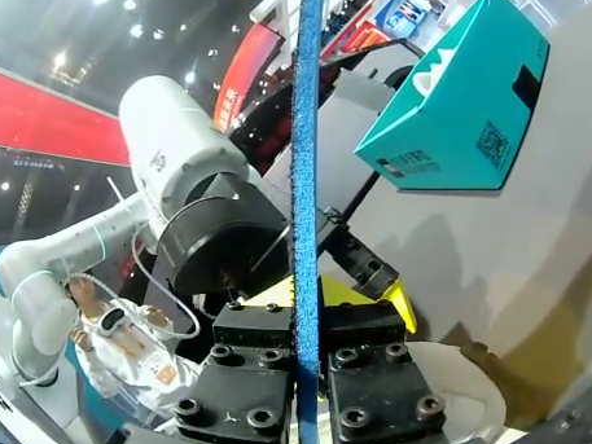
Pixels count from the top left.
- additional distance the point at (516,83) beyond the insole seen at (306,137): 6.3 inches.
- more remote of the point at (542,231) and the point at (87,232): The point at (87,232).
- viewer distance to the point at (178,31): 172.7 inches.
- distance camera to the point at (126,108): 10.5 inches.
- the insole seen at (306,137)–the point at (87,232) distance: 24.0 inches.
- nearer of the point at (245,26) and the point at (96,69): The point at (96,69).
